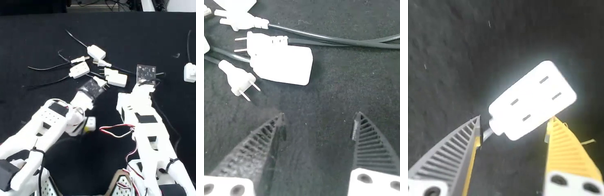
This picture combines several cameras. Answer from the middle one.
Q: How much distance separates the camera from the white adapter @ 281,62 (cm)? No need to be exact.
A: 16 centimeters
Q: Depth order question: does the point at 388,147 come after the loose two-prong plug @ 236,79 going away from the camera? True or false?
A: false
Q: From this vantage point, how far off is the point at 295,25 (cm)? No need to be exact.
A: 19 centimeters
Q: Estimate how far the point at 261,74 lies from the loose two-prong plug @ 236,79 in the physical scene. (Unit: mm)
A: 24 millimeters
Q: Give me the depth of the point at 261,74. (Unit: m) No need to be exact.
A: 0.17 meters
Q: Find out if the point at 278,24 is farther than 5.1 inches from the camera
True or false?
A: true
